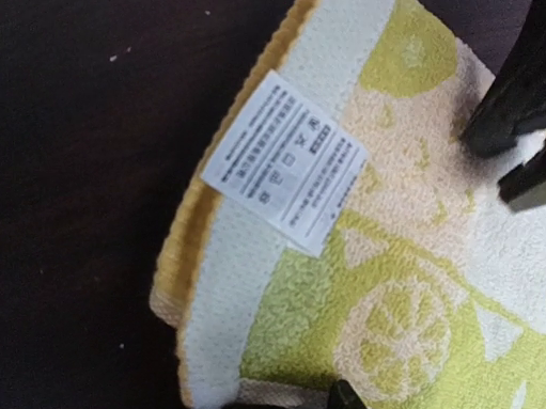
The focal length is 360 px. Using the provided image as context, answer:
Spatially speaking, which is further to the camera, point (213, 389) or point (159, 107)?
point (159, 107)

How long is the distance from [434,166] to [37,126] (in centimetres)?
12.4

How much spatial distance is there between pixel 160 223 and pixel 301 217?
1.54 inches

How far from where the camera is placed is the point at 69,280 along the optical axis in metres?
0.090

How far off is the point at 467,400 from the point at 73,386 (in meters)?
0.127

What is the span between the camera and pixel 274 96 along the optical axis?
0.289 ft

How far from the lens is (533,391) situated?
0.104m

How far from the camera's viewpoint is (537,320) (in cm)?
10.7

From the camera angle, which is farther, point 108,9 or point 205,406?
point 108,9

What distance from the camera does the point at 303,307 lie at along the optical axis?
91 millimetres

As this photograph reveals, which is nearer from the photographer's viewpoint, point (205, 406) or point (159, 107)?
point (205, 406)

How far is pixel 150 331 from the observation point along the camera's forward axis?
0.093m

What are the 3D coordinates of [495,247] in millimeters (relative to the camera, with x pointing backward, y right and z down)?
(-106, 75, 14)

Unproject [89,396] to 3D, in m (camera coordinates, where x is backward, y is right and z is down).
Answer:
(-0.087, -0.055, 0.057)

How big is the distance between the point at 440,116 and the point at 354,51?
0.036 meters

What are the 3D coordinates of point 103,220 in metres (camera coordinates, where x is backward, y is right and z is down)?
(-0.094, -0.048, 0.004)

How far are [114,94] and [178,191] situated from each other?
3.7 cm

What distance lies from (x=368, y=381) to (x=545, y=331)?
0.265 ft

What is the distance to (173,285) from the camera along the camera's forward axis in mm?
81

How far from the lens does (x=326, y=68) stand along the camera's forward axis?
9.4cm

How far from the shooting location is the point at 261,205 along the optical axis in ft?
0.286
